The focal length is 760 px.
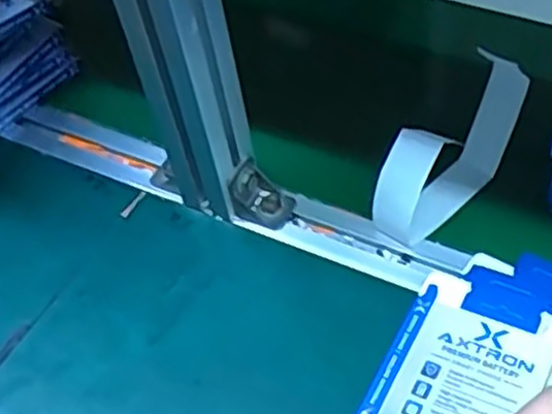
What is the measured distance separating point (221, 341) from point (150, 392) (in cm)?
5.1

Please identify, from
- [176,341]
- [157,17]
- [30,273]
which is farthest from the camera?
[30,273]

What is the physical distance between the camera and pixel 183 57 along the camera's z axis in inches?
17.30

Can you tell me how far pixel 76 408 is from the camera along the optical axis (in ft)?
1.453

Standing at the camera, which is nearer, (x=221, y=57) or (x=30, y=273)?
(x=221, y=57)

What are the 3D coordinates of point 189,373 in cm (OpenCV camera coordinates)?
(-5.1, 9.7, 44.8)

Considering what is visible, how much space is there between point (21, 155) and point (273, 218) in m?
0.214

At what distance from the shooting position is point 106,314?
0.484m

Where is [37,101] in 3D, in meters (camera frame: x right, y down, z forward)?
(-0.184, -0.080, 0.627)

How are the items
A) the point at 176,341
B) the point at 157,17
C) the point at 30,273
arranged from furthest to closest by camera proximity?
the point at 30,273 > the point at 176,341 > the point at 157,17

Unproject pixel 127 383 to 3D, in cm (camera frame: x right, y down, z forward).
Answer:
(-8.7, 10.4, 45.1)

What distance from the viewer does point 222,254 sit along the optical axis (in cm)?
51.3

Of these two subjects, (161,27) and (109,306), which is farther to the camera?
(109,306)

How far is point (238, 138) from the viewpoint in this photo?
499 mm

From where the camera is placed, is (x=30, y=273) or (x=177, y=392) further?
(x=30, y=273)

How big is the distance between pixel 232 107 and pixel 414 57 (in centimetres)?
34.4

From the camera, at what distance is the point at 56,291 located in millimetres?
501

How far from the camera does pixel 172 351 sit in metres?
0.458

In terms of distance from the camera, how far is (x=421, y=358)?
0.428 metres

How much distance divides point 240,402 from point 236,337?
0.149 ft

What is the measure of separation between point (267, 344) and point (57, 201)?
19.4cm

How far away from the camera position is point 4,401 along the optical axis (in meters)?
0.456

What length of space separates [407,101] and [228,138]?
0.351m
